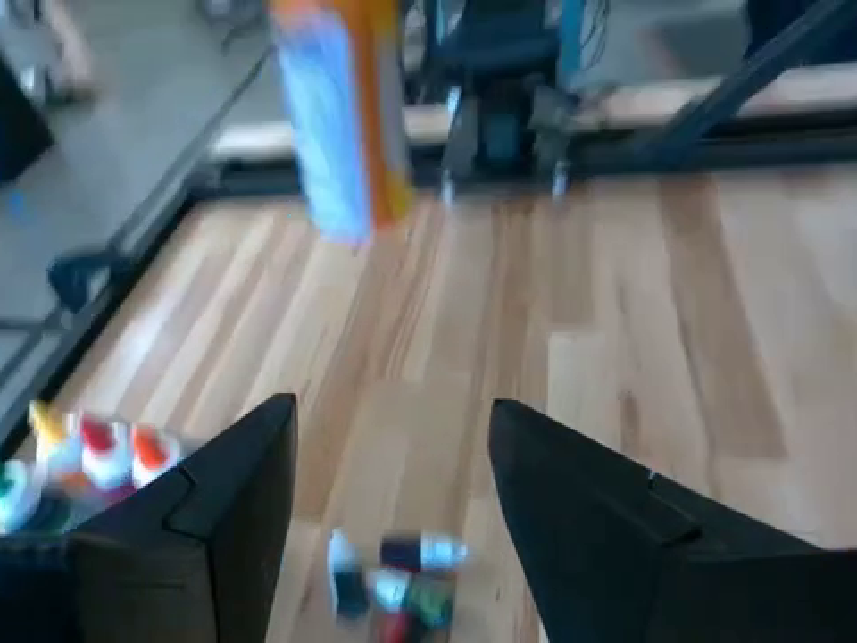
**Question:** Which side edge of the image is the bottle near 156,445 close to, left or right?
**Answer:** left

**Question:** Which way should the camera pan to bring the bottle near 156,445 to the middle of the frame: right or left?
**Answer:** left

